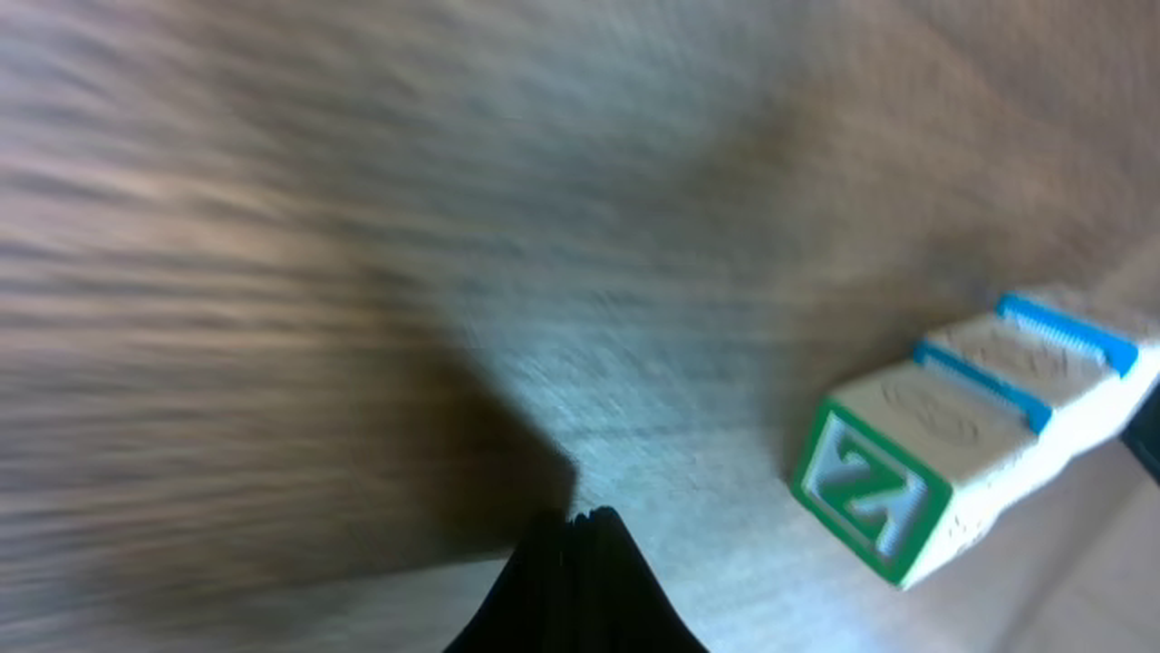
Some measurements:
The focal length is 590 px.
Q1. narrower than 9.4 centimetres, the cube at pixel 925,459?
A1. Yes

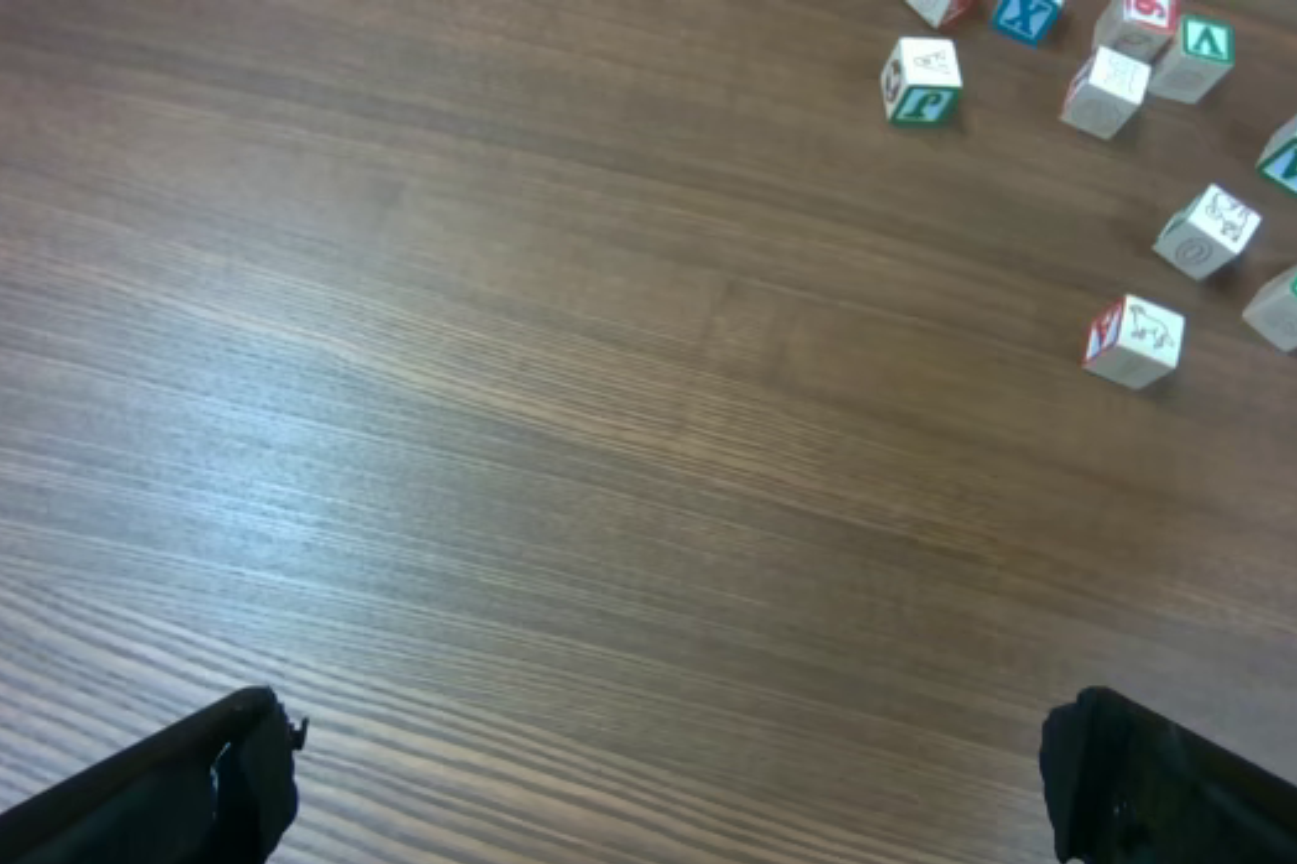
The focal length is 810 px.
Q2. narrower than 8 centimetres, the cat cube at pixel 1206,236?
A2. Yes

